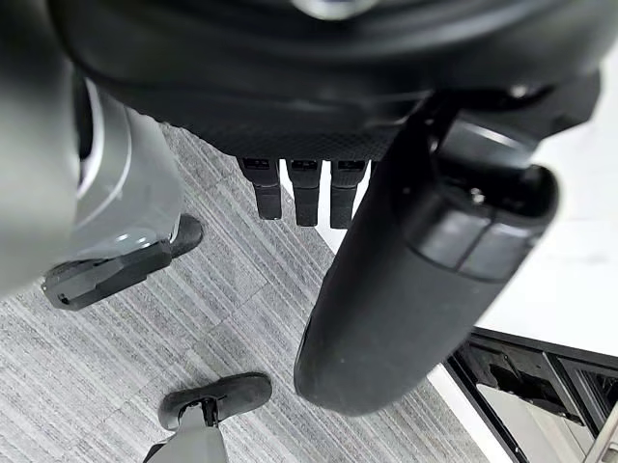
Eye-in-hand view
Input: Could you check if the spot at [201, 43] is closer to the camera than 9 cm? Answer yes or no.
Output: yes
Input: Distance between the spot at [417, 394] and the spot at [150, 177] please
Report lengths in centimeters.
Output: Just about 73.8 cm.
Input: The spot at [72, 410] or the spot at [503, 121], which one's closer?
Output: The closer one is the spot at [503, 121].
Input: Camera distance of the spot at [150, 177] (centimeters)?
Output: The camera is 13.9 cm from the spot at [150, 177].
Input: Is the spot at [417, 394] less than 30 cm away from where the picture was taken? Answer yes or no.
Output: no
